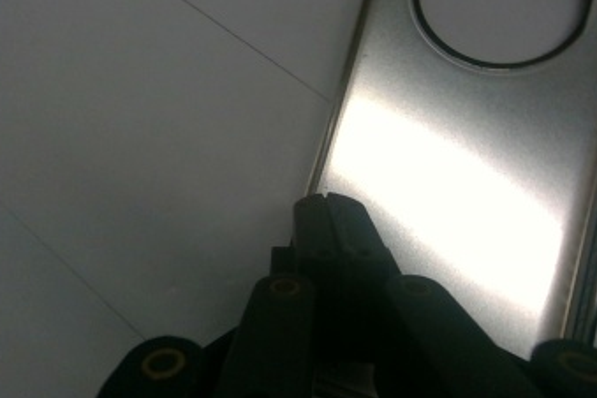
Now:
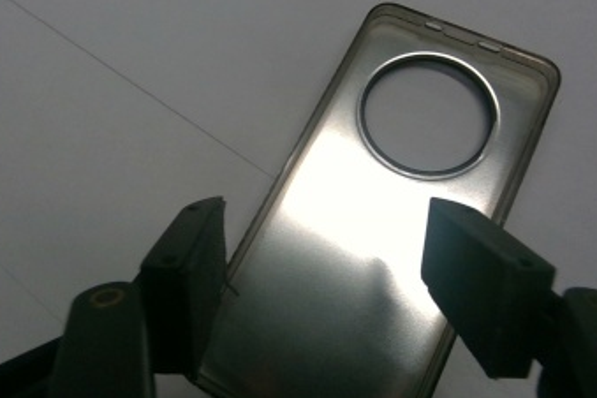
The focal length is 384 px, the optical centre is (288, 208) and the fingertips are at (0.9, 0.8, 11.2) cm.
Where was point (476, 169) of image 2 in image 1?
[581, 47]
